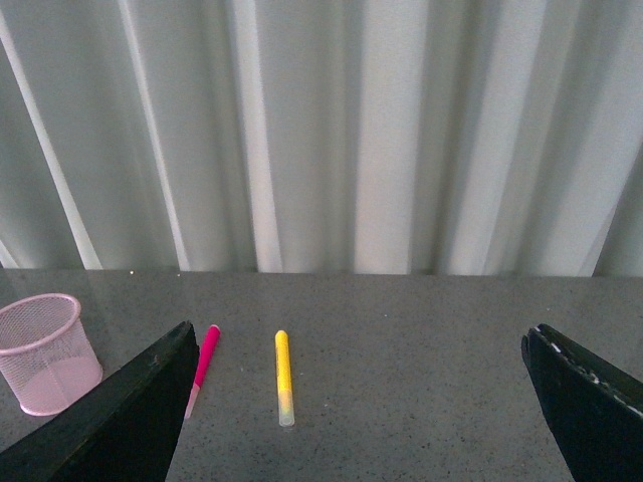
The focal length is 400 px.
how far do I still have to push forward to be even with the pink pen at column 213, row 333
(a) 0.310 meters (b) 0.607 meters
Answer: a
Please say if the pink pen at column 213, row 333 is on the left or right of the tool.
(a) left (b) right
Answer: a
